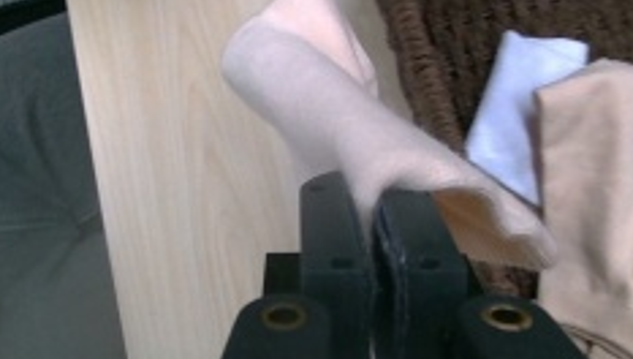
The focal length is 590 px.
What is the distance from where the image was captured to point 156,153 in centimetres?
35.0

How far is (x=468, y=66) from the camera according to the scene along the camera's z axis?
1.086ft

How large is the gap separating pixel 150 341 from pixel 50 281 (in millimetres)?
144

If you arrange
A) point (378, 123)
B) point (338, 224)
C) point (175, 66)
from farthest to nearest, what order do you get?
point (175, 66) → point (378, 123) → point (338, 224)

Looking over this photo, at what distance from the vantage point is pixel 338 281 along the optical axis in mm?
79

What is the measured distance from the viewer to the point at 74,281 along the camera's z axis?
42.8cm

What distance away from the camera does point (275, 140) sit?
0.34m

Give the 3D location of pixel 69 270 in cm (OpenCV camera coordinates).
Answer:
(-18.3, 6.7, 43.2)

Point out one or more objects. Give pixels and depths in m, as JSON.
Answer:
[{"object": "beige sock", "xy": [623, 213], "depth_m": 0.276}, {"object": "pale pink sock", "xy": [343, 118], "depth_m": 0.129}]

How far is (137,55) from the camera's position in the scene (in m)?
0.37

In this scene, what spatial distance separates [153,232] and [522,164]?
0.675 feet

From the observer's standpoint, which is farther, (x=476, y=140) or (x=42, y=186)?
(x=42, y=186)

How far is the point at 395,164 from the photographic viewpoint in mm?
111

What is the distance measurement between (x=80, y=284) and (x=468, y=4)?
0.33m

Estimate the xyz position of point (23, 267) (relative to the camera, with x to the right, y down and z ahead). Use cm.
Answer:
(-21.3, 6.4, 42.3)

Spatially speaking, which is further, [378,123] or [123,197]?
[123,197]

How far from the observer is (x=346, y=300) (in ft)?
0.26

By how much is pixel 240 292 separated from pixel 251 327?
0.26 metres
